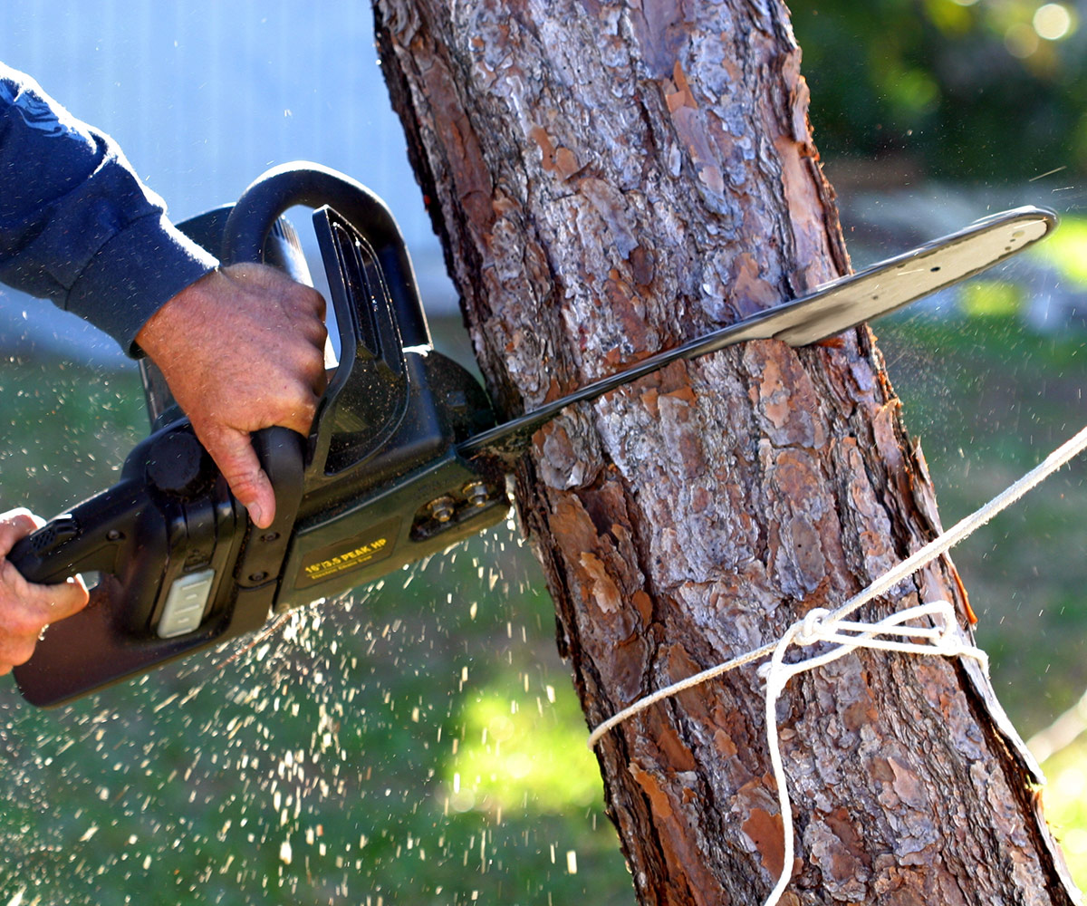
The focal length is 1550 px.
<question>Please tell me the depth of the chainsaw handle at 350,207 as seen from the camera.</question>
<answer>1011 mm</answer>
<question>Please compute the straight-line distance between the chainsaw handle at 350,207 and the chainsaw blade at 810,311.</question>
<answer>321 mm</answer>
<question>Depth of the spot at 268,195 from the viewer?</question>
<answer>963 mm</answer>
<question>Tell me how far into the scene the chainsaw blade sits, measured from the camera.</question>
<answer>865 mm</answer>
